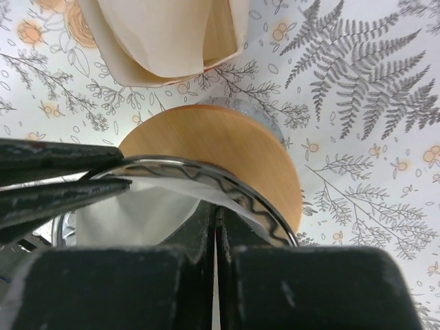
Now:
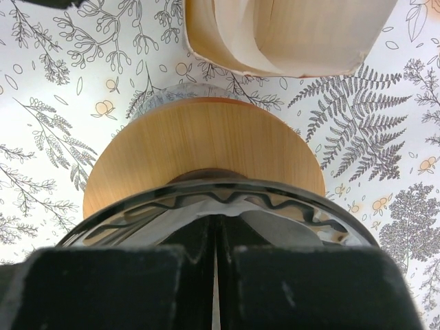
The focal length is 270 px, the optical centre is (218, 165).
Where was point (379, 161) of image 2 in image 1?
[410, 109]
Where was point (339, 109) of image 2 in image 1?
[340, 72]
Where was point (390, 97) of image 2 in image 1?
[394, 40]
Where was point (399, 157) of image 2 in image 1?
[435, 97]
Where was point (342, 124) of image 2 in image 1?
[348, 85]
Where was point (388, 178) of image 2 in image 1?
[430, 123]
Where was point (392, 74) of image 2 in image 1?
[386, 17]
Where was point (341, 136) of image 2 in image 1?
[353, 97]
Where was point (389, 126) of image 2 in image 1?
[406, 69]
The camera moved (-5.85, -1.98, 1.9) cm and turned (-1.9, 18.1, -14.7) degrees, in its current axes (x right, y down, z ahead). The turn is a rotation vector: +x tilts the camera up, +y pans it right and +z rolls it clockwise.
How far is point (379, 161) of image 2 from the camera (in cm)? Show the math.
Same point in image 1: (410, 109)
Lens distortion: small
With the camera's turn undone = (410, 109) rotated by (1.9, -18.1, 14.7) degrees = (311, 142)
Parallax in x = 311 − 379 = -68 px
Pixels from centre = 311 − 218 = 93 px
Depth = (focal length × move right − pixels from centre × move ahead) ÷ parallax = (270 × (-5.85) − 93 × 1.9) ÷ (-68) = (-1579.5 − 176.7) ÷ (-68) = -1756.2 ÷ (-68) = 25.8 cm
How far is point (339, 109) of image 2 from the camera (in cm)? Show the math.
Same point in image 1: (340, 72)
Lens distortion: small
With the camera's turn undone = (340, 72) rotated by (1.9, -18.1, 14.7) degrees = (267, 92)
Parallax in x = 267 − 339 = -72 px
Pixels from centre = 267 − 218 = 49 px
Depth = (focal length × move right − pixels from centre × move ahead) ÷ parallax = (270 × (-5.85) − 49 × 1.9) ÷ (-72) = (-1579.5 − 93.1) ÷ (-72) = -1672.6 ÷ (-72) = 23.2 cm
